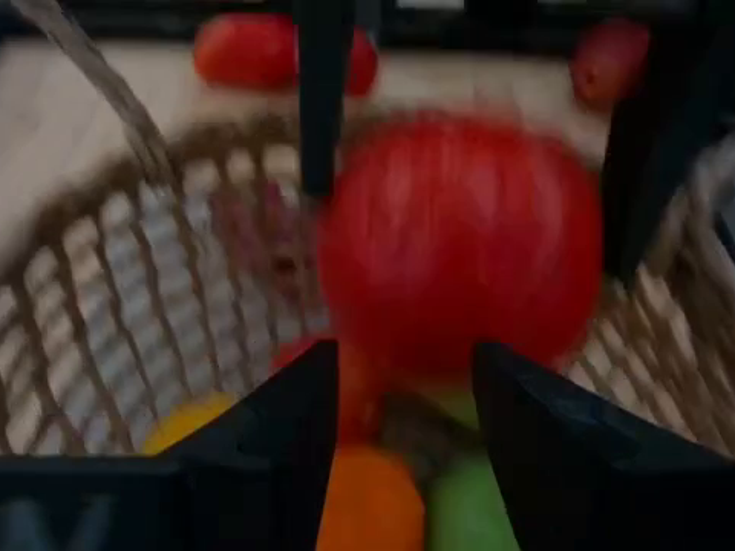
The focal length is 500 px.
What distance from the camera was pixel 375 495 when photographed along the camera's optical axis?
25.6 centimetres

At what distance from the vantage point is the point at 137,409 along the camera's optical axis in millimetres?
296

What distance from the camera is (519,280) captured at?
0.120 m

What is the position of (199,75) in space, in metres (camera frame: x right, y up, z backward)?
(-0.184, 0.219, -0.545)

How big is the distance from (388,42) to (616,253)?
1.690 feet

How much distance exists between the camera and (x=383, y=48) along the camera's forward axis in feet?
1.901

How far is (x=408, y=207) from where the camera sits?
0.122 metres

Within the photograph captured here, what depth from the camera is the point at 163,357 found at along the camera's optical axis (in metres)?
0.311

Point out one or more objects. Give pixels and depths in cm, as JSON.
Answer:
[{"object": "red apple", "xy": [458, 244], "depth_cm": 11.8}]

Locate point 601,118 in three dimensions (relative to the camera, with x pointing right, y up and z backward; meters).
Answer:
(0.249, 0.167, -0.525)

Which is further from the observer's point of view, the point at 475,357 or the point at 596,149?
the point at 596,149

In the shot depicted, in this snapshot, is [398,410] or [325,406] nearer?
[325,406]

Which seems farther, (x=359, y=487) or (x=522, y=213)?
(x=359, y=487)

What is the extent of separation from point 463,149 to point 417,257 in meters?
0.031

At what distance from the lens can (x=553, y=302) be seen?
0.122m

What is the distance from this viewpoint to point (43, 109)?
0.514 m

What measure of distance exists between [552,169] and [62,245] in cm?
18.1

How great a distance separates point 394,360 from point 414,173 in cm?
4.9
